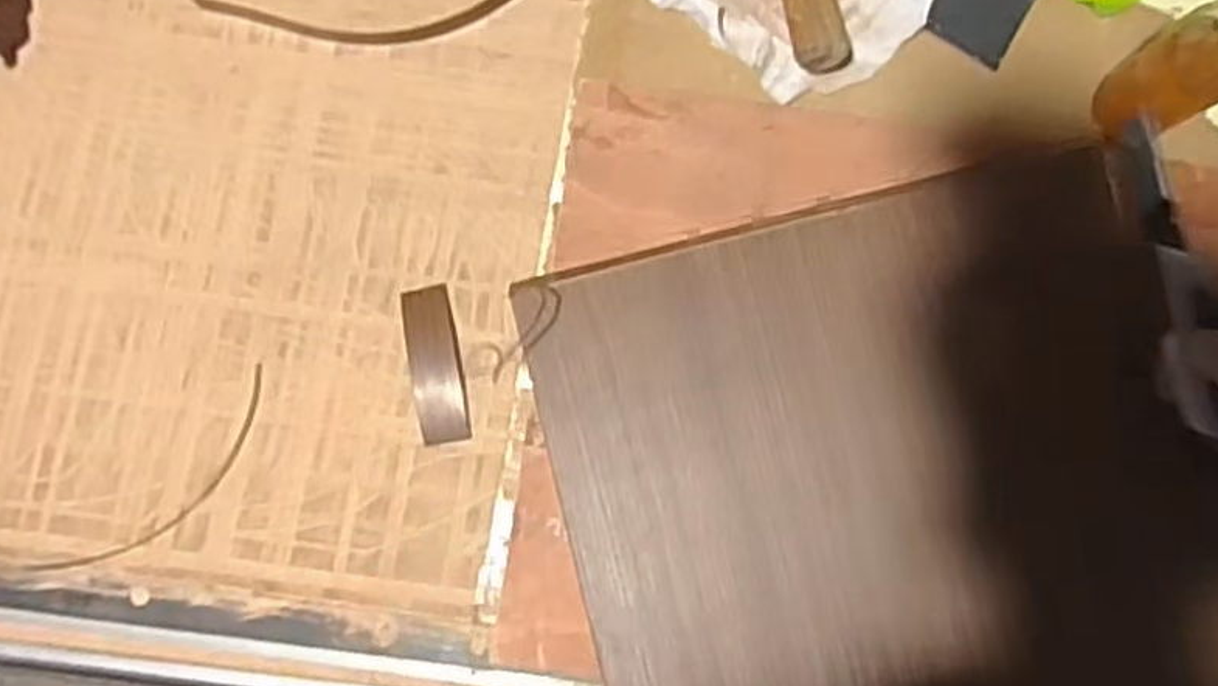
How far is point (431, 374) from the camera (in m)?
0.647
